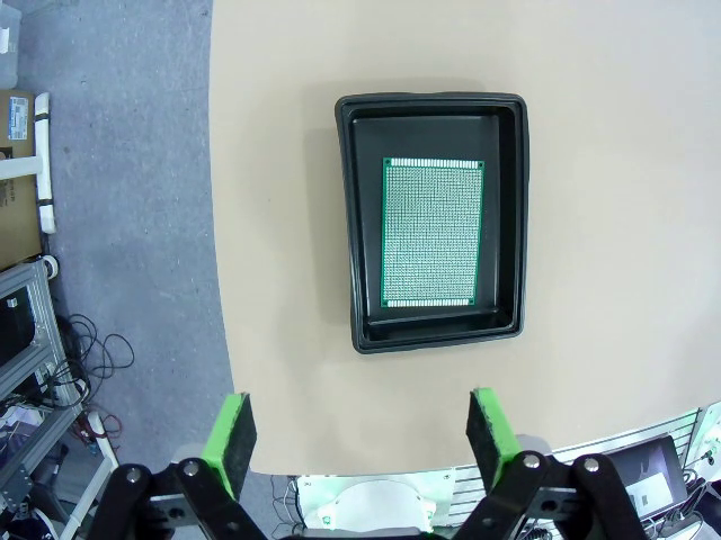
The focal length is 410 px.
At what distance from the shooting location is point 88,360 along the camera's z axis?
1266 mm

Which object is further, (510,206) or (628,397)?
(628,397)

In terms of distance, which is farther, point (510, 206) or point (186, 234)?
point (186, 234)

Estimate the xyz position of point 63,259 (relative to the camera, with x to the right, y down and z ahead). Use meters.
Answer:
(-1.030, -0.056, 1.149)

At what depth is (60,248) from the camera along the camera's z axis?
1137 mm

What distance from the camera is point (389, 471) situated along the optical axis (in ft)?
1.273

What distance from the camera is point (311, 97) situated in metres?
0.280

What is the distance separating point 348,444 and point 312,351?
0.110 metres

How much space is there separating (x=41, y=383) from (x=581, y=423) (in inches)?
59.23

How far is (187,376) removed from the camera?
130.8 centimetres

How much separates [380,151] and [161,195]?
1042mm

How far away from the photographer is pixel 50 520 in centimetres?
116.1

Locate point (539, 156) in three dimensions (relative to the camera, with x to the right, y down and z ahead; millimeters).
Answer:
(147, -97, 303)

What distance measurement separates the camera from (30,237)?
3.383 feet

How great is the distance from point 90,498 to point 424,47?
5.884ft

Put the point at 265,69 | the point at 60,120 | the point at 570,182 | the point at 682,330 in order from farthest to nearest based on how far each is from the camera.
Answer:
the point at 60,120
the point at 682,330
the point at 570,182
the point at 265,69

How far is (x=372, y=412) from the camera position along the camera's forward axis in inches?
14.30

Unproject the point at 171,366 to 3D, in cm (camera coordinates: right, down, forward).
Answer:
(-65.7, 31.7, 129.2)

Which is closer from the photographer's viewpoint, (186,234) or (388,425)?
(388,425)

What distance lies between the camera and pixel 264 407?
0.355 m

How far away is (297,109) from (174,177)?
984mm

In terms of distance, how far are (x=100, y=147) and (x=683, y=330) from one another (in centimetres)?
146.0

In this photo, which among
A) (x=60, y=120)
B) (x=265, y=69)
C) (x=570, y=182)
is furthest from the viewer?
(x=60, y=120)
